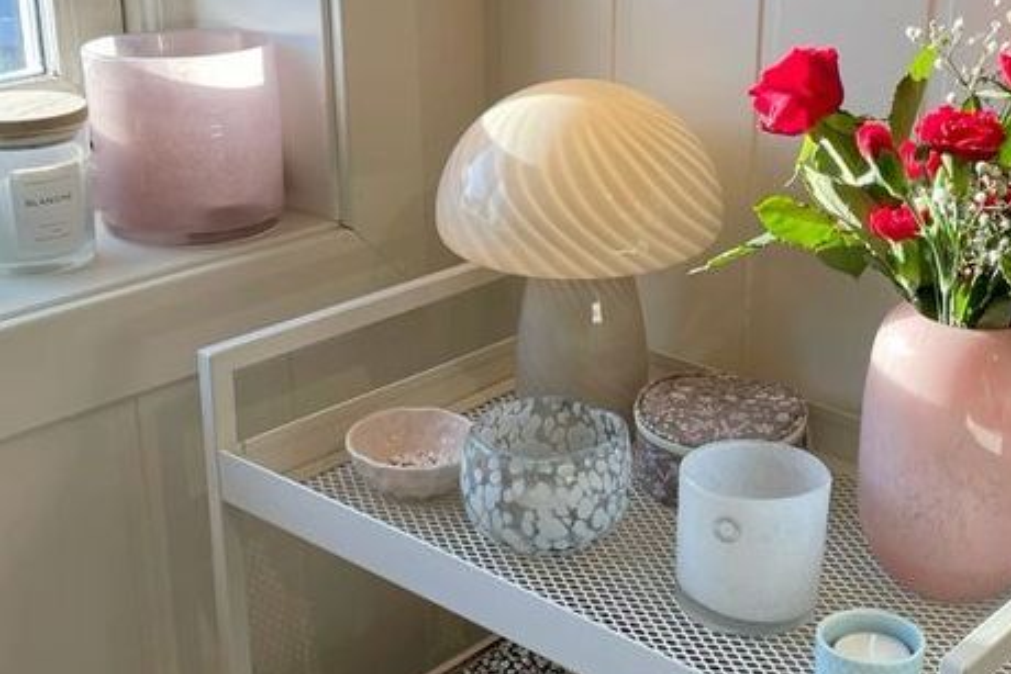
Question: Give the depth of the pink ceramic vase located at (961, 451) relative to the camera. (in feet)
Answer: Looking through the camera, the pink ceramic vase located at (961, 451) is about 5.3 feet away.

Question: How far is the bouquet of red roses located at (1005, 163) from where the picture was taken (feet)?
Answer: Measured from the camera, the bouquet of red roses located at (1005, 163) is 5.2 feet away.

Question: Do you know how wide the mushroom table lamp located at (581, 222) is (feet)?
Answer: To fit around the mushroom table lamp located at (581, 222), the fingers should spread 0.6 feet.

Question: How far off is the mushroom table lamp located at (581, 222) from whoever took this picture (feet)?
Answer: The distance from the camera to the mushroom table lamp located at (581, 222) is 5.8 feet.

